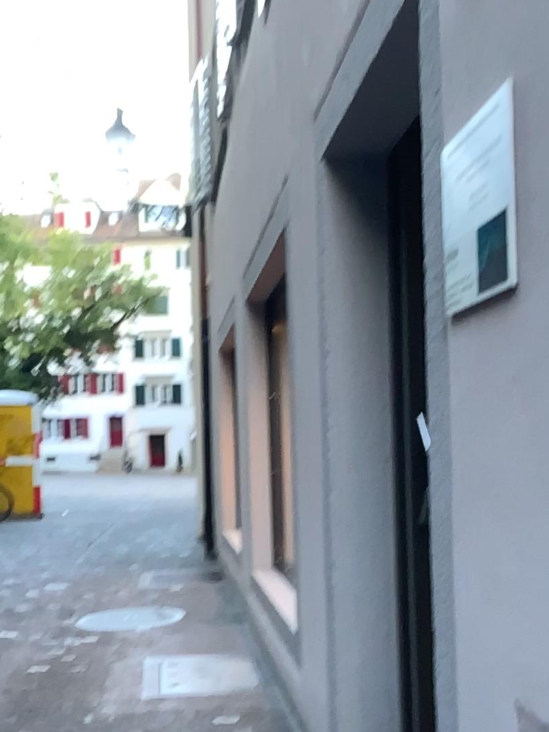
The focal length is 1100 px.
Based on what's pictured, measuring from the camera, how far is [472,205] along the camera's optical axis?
180 centimetres

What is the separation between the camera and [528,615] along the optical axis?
60.3 inches

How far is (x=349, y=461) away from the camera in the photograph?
3.57 meters

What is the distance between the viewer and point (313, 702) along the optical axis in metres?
3.93

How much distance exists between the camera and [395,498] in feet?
11.2

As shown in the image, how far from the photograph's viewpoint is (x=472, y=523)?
5.93 feet

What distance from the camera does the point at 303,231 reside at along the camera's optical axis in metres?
3.88

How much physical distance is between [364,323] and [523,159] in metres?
2.00

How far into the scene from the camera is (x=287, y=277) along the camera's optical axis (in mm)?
4141

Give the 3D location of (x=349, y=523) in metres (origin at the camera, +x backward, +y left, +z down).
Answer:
(-3.56, -0.24, 0.51)

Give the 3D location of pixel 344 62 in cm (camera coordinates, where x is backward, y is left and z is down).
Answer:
(-268, -16, -72)

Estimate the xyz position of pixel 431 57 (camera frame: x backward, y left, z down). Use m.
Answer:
(-2.01, -0.28, -0.55)

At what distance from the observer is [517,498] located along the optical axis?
1.57 metres
